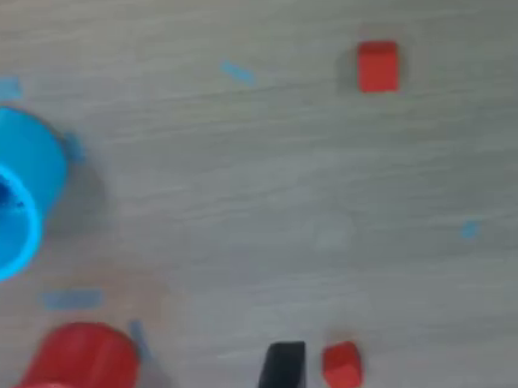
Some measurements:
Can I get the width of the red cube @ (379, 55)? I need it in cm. 2.5 cm wide.
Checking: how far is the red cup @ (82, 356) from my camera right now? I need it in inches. Around 21.4 in.
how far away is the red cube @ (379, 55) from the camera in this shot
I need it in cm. The camera is 46.2 cm from the red cube @ (379, 55).
